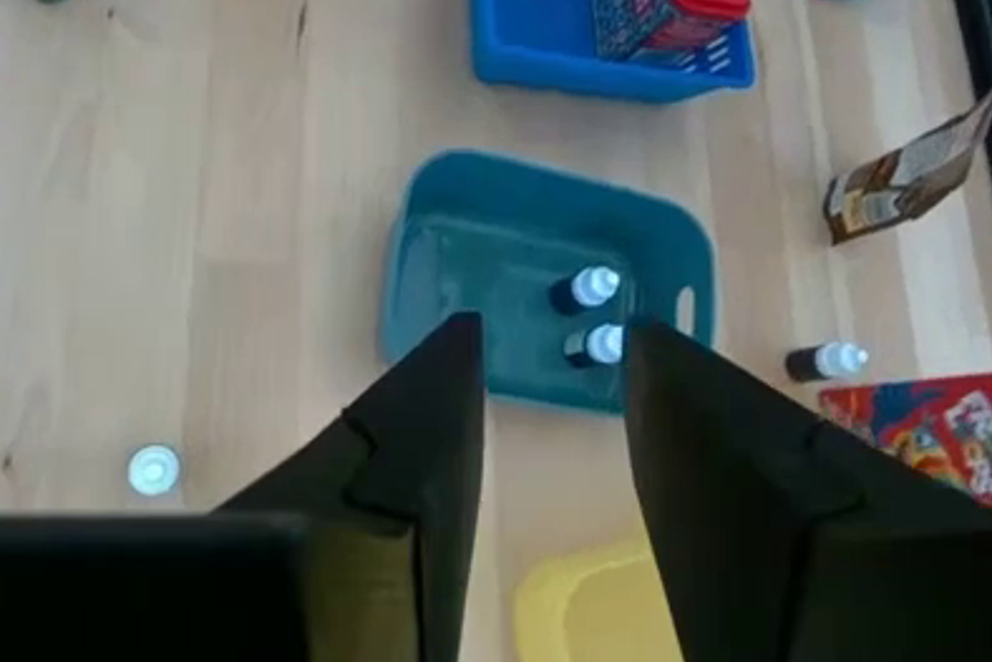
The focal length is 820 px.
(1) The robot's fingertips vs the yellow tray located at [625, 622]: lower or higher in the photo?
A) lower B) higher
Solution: B)
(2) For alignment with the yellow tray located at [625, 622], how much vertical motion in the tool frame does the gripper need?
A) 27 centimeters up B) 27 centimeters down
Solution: B)
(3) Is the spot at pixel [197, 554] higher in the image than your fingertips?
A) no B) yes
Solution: A)
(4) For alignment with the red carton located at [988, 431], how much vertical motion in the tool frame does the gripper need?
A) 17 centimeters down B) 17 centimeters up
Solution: A)
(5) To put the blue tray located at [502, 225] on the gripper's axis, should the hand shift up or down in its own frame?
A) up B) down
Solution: B)
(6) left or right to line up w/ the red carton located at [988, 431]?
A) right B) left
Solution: A)
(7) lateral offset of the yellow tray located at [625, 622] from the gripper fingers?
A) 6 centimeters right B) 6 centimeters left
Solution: A)
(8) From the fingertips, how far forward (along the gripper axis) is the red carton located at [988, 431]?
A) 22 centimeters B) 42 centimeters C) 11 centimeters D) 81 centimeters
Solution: A)
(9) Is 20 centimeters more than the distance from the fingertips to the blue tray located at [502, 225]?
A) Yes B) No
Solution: B)
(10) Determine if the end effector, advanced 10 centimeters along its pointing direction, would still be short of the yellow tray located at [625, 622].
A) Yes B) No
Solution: A)
